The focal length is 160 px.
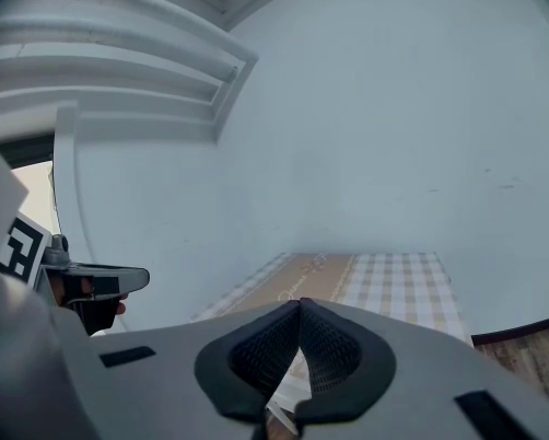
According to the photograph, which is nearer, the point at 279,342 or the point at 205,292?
the point at 279,342

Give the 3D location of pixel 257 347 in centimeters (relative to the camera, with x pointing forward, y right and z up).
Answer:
(7.2, -1.0, -6.4)

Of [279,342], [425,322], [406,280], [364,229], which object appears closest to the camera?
[279,342]

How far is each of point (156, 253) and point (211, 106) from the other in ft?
3.685

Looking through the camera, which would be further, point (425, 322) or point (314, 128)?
point (314, 128)

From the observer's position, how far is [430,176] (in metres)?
0.499

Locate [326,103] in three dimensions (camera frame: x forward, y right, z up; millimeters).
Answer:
(679, 235, 569)

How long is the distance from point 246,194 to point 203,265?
55.4 centimetres

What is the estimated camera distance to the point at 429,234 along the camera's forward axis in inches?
21.49

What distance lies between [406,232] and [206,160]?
1.308 meters

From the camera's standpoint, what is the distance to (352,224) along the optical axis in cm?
75.4

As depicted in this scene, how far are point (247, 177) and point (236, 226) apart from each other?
389mm

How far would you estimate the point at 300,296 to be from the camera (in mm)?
525

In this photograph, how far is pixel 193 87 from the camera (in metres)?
0.974

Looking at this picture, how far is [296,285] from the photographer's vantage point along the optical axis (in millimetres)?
597

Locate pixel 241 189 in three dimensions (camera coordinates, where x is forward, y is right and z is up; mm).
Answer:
(1151, -234, 208)

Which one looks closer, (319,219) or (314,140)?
(314,140)

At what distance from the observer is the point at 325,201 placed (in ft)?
2.670

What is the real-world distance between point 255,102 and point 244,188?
56.3 cm

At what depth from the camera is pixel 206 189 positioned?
113.7 centimetres

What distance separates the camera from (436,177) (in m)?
0.482

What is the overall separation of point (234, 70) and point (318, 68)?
64.5 centimetres

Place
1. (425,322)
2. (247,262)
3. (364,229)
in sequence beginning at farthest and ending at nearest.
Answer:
(247,262) > (364,229) > (425,322)
